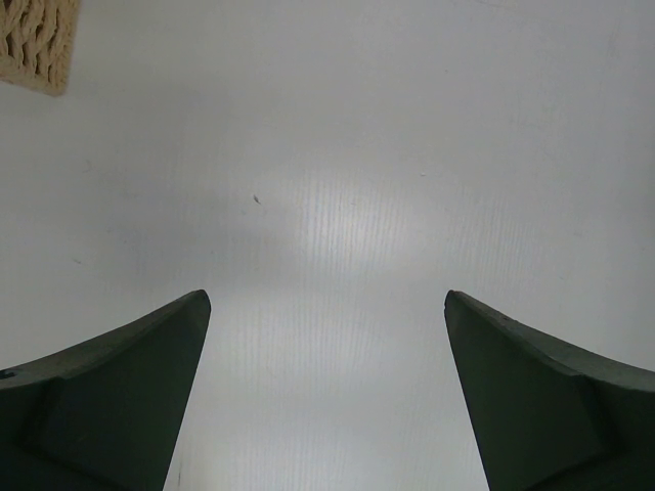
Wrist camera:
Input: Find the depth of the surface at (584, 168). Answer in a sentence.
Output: In camera coordinates, the surface at (584, 168) has a depth of 36.3 cm.
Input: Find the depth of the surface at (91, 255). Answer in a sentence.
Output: In camera coordinates, the surface at (91, 255) has a depth of 27.5 cm.
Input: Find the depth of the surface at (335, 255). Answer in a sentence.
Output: In camera coordinates, the surface at (335, 255) has a depth of 31.7 cm.
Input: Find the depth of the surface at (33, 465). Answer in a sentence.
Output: In camera coordinates, the surface at (33, 465) has a depth of 6.5 cm.
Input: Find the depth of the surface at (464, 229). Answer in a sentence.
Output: In camera coordinates, the surface at (464, 229) has a depth of 34.2 cm.
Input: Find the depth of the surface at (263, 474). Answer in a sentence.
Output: In camera coordinates, the surface at (263, 474) has a depth of 33.4 cm.
